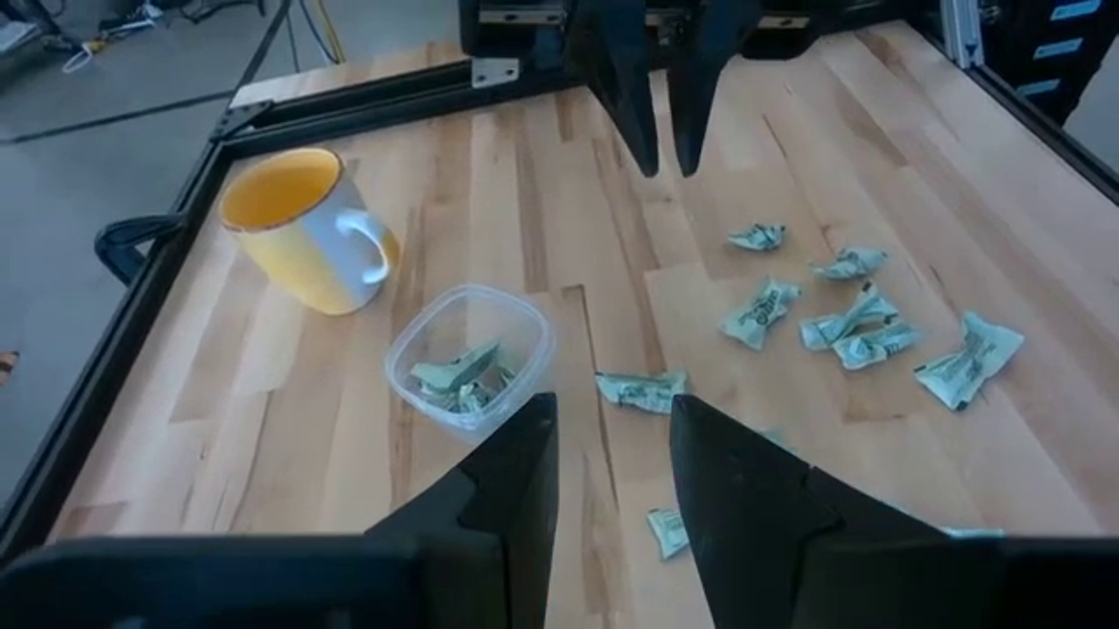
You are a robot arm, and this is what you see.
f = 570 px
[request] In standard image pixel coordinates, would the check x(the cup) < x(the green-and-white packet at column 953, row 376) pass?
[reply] yes
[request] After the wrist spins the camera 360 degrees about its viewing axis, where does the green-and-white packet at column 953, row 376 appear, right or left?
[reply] right
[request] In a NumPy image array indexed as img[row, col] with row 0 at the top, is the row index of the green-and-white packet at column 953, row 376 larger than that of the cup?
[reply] yes
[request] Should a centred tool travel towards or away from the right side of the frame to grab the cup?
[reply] away from
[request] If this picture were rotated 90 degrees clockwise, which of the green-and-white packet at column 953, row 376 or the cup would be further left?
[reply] the green-and-white packet
